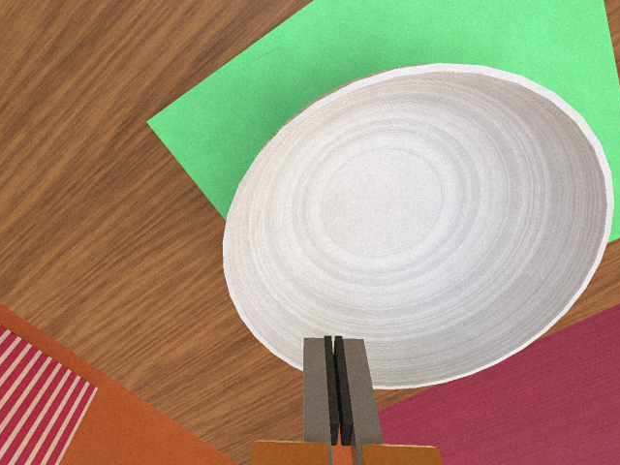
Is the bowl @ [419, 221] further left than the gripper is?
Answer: no
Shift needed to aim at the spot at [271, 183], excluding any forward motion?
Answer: You'd go 28 millimetres left and 2 millimetres up.
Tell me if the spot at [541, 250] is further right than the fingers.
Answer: yes
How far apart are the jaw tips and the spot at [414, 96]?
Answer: 151 millimetres in a straight line.
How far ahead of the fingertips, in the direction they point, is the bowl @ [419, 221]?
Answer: That'd be 160 millimetres.
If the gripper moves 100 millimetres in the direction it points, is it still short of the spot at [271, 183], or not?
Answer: yes
